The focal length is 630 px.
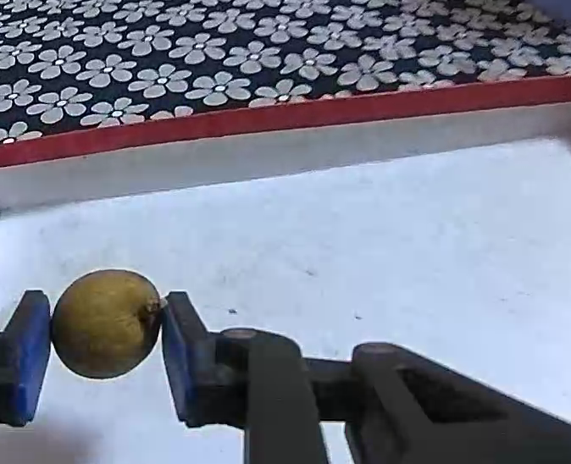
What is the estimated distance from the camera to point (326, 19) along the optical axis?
431 mm

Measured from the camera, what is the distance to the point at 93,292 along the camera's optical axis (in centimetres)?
13.0

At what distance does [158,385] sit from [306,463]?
0.144 metres

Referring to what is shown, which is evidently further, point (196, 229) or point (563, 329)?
point (196, 229)

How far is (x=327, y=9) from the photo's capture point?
440 mm

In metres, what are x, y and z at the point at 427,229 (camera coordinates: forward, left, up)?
(0.265, -0.061, 0.000)

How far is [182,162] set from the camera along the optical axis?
266 mm

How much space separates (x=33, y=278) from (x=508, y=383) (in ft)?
0.603

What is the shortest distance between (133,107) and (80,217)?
103mm

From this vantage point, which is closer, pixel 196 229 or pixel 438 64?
pixel 196 229

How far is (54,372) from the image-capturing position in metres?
0.204

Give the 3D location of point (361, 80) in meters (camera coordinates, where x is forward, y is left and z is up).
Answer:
(0.365, -0.047, 0.087)

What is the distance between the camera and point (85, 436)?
0.189 metres

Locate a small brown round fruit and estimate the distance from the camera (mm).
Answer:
(106,322), 127 mm

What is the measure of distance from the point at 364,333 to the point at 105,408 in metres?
0.094

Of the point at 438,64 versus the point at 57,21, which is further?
the point at 57,21

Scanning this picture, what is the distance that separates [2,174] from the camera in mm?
242

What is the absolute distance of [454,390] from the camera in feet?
0.298
